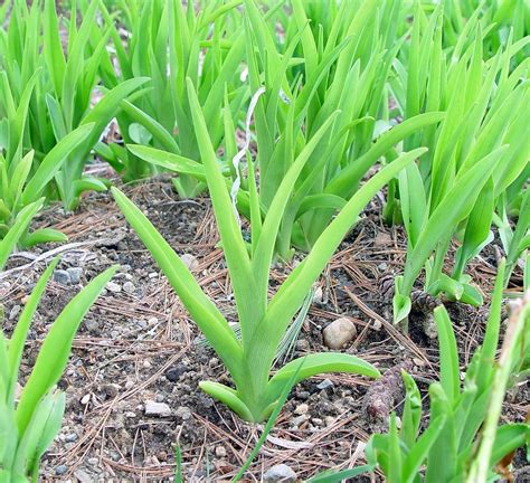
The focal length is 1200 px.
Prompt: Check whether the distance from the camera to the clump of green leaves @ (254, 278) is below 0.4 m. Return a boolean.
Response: False

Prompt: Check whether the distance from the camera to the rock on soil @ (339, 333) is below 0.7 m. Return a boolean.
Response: False

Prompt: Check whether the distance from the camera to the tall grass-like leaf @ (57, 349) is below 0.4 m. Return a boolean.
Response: False

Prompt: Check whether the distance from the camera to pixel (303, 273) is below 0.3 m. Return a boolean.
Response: False

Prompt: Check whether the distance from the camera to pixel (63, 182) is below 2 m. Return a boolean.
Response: True

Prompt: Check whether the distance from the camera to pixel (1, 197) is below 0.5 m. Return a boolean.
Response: False

